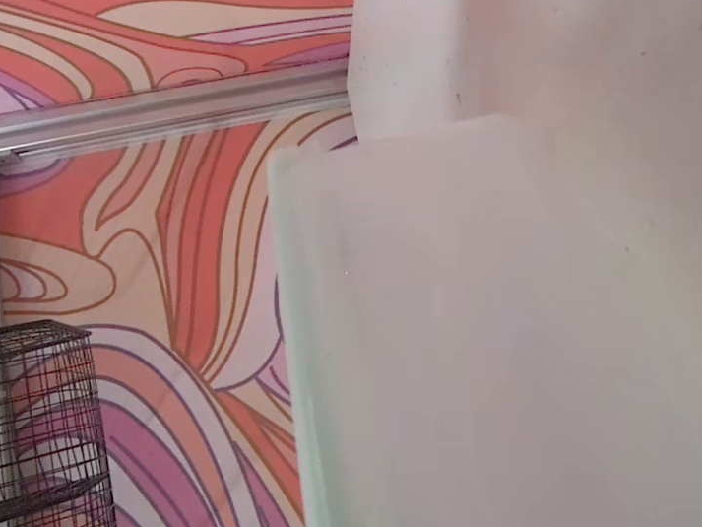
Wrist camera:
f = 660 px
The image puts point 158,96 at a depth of 26.1 inches.
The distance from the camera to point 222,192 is 26.5 inches.
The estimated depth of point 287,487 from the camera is 24.7 inches.
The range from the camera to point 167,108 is 26.2 inches.
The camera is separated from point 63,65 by 23.4 inches.
